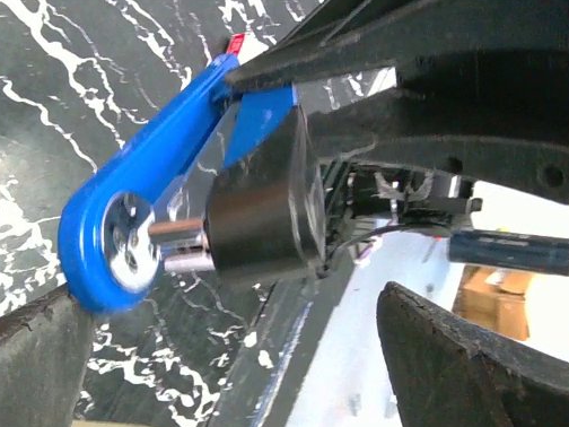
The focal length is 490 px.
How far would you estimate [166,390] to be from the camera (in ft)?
1.18

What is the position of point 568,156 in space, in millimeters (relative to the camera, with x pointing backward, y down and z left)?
(-153, -17, -85)

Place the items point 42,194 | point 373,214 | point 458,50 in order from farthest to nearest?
point 373,214
point 42,194
point 458,50

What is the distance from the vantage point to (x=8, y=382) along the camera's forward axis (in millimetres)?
88

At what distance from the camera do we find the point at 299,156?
12.4cm

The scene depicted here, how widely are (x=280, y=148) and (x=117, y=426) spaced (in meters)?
0.16

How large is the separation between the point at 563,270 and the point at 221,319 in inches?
27.25

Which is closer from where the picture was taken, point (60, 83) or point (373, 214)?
point (60, 83)

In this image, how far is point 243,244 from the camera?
112mm

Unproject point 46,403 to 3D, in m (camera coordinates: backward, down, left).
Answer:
(-0.106, 0.044, 0.055)

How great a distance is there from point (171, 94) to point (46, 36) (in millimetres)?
97

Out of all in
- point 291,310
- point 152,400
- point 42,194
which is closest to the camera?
point 42,194

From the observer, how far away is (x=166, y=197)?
0.521 feet

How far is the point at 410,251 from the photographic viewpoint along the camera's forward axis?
31.32 inches

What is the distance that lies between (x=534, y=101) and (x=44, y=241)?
0.25 m

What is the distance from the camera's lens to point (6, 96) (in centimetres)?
24.7

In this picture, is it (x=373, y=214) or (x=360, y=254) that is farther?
(x=360, y=254)

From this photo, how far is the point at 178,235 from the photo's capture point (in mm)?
128

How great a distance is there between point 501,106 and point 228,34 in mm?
266

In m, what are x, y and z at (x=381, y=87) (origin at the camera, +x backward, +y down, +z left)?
(-0.651, -0.163, -0.124)

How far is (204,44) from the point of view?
0.37 m

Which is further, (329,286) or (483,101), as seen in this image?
(329,286)

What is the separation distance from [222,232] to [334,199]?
44.5cm
